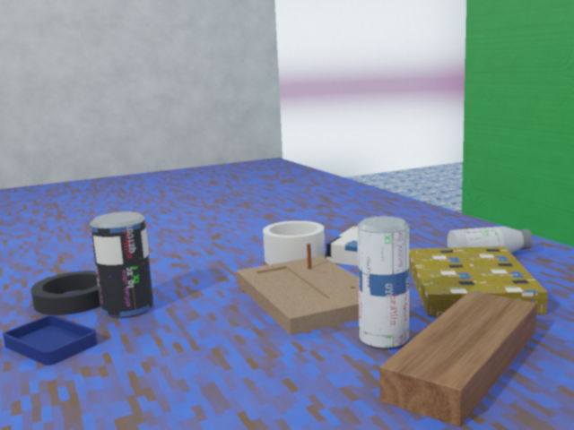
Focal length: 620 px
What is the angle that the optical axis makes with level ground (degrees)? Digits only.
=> 14
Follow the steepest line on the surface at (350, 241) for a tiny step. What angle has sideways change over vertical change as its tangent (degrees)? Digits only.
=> 89
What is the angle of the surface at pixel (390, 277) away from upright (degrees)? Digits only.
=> 0
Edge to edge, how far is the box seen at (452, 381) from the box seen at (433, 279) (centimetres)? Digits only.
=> 0.7
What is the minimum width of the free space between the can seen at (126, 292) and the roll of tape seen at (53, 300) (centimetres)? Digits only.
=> 0.8
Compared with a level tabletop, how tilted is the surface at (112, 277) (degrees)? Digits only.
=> 90
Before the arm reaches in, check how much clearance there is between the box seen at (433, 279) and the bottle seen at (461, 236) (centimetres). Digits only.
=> 1.5
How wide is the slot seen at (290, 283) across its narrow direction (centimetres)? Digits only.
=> 4.6
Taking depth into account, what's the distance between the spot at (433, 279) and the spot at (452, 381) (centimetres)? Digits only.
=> 26.5
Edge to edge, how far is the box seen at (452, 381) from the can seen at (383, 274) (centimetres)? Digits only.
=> 3.0
